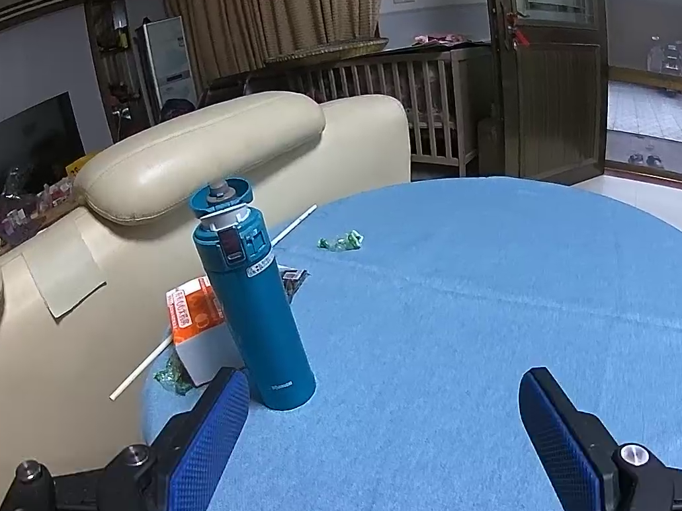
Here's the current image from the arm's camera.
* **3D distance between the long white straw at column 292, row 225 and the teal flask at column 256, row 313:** 46.0 cm
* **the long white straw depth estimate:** 75.8 cm
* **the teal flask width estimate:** 5.6 cm
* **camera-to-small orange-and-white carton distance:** 39.6 cm
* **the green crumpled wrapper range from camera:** 66.9 cm
